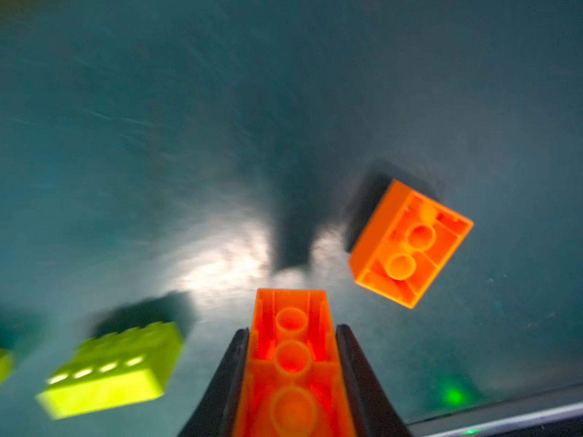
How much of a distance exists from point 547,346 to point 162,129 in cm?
26.4

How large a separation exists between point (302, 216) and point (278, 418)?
8.5 centimetres

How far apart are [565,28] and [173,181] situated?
19.6cm

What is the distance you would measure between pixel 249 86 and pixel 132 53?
0.185 ft

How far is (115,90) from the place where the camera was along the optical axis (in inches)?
4.48

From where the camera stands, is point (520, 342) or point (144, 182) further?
point (520, 342)

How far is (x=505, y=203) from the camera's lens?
13.6cm

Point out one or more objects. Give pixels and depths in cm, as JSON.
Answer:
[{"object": "mat", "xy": [157, 113], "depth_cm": 11.7}]

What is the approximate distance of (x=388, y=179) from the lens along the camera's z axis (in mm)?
131

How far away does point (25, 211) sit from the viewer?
134 millimetres

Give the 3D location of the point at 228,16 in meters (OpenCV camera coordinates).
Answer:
(-0.029, -0.085, 0.104)

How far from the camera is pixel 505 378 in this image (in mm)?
180

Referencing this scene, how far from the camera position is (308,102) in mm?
117

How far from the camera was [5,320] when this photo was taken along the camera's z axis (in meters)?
0.159

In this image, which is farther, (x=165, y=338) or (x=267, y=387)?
(x=165, y=338)

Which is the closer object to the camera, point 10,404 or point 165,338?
point 165,338

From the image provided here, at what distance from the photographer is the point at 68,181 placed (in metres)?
0.129

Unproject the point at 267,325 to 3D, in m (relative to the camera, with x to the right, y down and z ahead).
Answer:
(-0.010, 0.041, 0.105)
